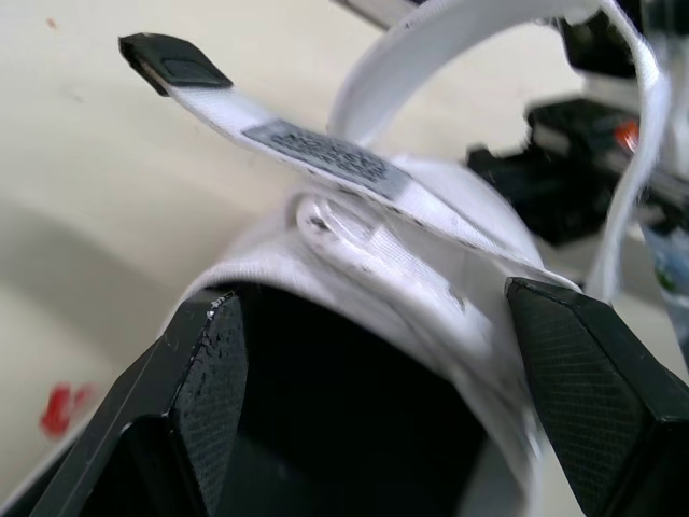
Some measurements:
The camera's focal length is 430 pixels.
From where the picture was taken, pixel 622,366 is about six centimetres away.
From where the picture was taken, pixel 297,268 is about nine centimetres away.
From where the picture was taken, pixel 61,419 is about ten centimetres away.
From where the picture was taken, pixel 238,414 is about eight centimetres away.
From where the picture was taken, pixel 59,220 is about fourteen centimetres away.
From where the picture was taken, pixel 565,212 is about eighteen centimetres away.
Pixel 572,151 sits seventeen centimetres from the camera.
